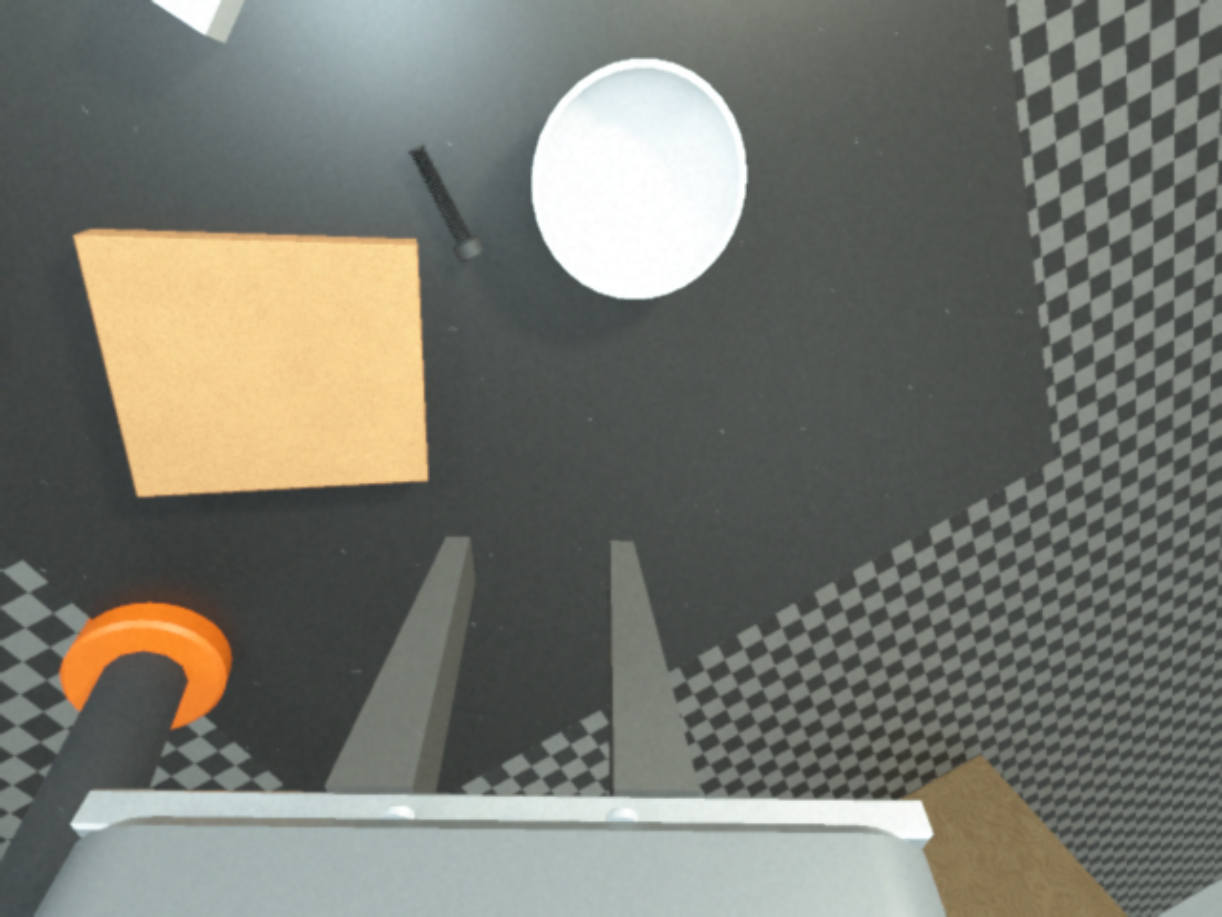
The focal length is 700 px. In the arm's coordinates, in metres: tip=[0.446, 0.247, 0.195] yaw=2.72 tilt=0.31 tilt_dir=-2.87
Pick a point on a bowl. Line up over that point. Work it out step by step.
Bowl: at (638, 178)
Spot straight below the gripper: (457, 295)
Offset right in the picture ≈ 0.104 m
Offset up in the picture ≈ 0.065 m
Picture right, in the arm's axes = (cos(yaw), sin(yaw)) = (cos(2.72), sin(2.72)) = (-0.912, 0.409)
Picture up, in the arm's axes = (-sin(yaw), cos(yaw)) = (-0.409, -0.912)
Move = offset right × picture right + offset up × picture up = 0.104 × (-0.912, 0.409) + 0.065 × (-0.409, -0.912) = (-0.121, -0.017) m
Target = tip + move = (0.446, 0.247) + (-0.121, -0.017) = (0.325, 0.230) m
Distance to move = √((-0.121)² + (-0.017)²) = 0.122 m
Lined up already (within 0.02 m)? 0.122 ≥ 0.02, so no
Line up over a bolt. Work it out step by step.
Bolt: at (447, 207)
Spot straight below the gripper: (457, 295)
Offset right in the picture ≈ -0.004 m
Offset up in the picture ≈ 0.050 m
Picture right, in the arm's axes = (cos(yaw), sin(yaw)) = (cos(2.72), sin(2.72)) = (-0.912, 0.409)
Picture up, in the arm's axes = (-sin(yaw), cos(yaw)) = (-0.409, -0.912)
Move = offset right × picture right + offset up × picture up = -0.004 × (-0.912, 0.409) + 0.050 × (-0.409, -0.912) = (-0.017, -0.047) m
Target = tip + move = (0.446, 0.247) + (-0.017, -0.047) = (0.429, 0.200) m
Distance to move = √((-0.017)² + (-0.047)²) = 0.050 m
Lined up already (within 0.02 m)? 0.050 ≥ 0.02, so no
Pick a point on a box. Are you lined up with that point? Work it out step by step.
Box: at (260, 358)
Spot straight below the gripper: (457, 295)
Offset right in the picture ≈ -0.106 m
Offset up in the picture ≈ -0.026 m
Picture right, in the arm's axes = (cos(yaw), sin(yaw)) = (cos(2.72), sin(2.72)) = (-0.912, 0.409)
Picture up, in the arm's axes = (-sin(yaw), cos(yaw)) = (-0.409, -0.912)
Move = offset right × picture right + offset up × picture up = -0.106 × (-0.912, 0.409) + (-0.026) × (-0.409, -0.912) = (0.107, -0.020) m
Target = tip + move = (0.446, 0.247) + (0.107, -0.020) = (0.553, 0.227) m
Distance to move = √(0.107² + (-0.020)²) = 0.109 m
Lined up (within 0.02 m)? 0.109 ≥ 0.02, so no
